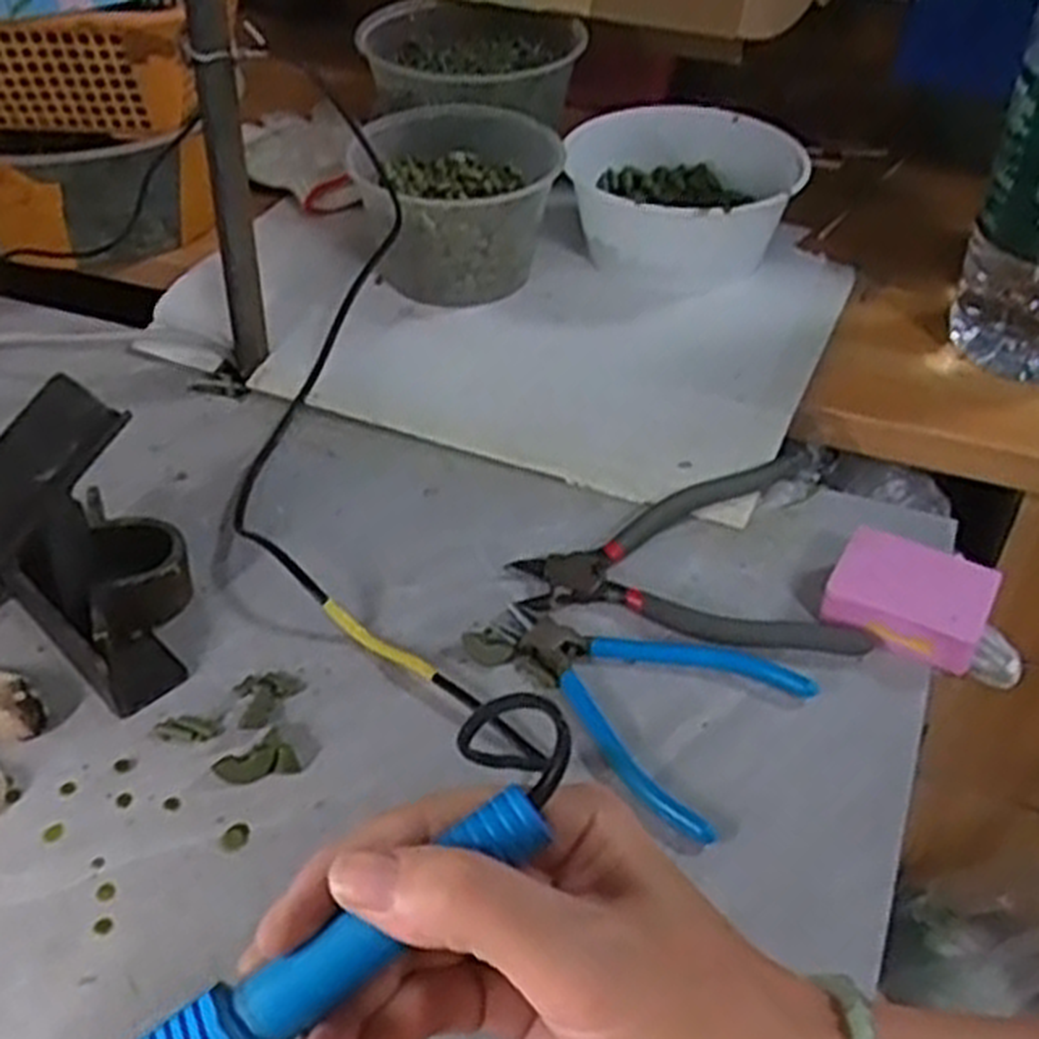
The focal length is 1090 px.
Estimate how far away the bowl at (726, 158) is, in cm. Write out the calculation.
Edges: (564, 169), (812, 169)
Real size across the view ≈ 18.5 cm
Size in the image = 812 - 564 = 248 px
Distance = focal length × real size / size in the image = 1090 × 18.5 / 248 = 81.3 cm
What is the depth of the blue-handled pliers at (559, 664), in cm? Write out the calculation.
Edges: (510, 607), (817, 691)
Real size across the view ≈ 15.1 cm
Size in the image = √((817 - 510)² + (691 - 607)²) = 318 px
Distance = focal length × real size / size in the image = 1090 × 15.1 / 318 = 51.8 cm
